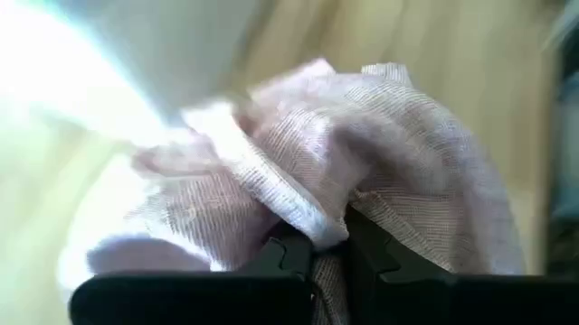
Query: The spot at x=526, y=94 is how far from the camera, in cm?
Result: 40.3
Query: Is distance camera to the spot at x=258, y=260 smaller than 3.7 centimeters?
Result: nope
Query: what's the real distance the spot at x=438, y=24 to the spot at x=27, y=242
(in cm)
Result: 58.9
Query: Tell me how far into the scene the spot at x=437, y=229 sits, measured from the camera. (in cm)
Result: 10.4
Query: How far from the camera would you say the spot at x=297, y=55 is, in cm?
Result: 39.8
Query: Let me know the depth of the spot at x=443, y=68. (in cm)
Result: 40.8
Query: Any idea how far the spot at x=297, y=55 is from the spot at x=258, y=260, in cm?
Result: 37.5
